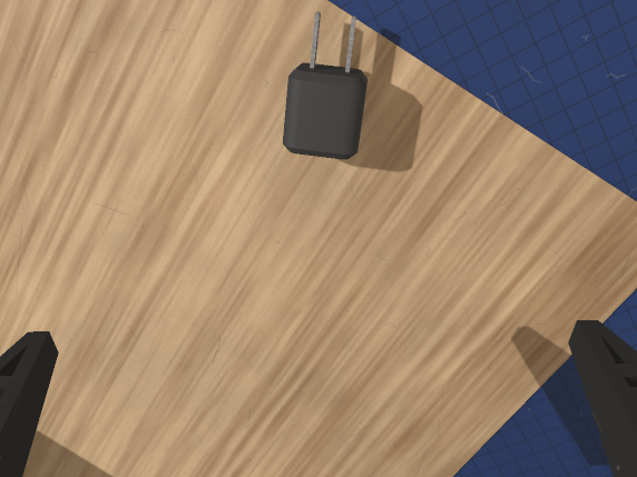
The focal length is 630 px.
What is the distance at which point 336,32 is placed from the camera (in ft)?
0.770

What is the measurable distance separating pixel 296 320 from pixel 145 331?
0.239ft

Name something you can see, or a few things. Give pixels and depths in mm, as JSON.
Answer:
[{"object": "charger", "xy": [324, 106], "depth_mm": 219}]

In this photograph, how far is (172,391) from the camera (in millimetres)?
307

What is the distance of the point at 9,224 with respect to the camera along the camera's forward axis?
27.8cm

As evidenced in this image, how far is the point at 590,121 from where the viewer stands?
24.1 centimetres

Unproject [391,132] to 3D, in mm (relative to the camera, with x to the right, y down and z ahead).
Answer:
(29, -41, 248)

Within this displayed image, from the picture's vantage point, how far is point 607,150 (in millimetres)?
245

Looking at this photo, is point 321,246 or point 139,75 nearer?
point 139,75

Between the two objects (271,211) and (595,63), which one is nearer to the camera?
(595,63)

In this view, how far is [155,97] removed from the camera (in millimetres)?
250

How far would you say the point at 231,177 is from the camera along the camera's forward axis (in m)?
0.261

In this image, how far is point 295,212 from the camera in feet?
0.867

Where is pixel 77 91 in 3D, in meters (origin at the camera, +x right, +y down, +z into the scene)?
(-0.097, -0.059, 0.252)

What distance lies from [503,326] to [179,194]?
0.498 ft

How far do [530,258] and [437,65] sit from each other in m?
0.089

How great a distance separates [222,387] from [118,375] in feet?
0.169
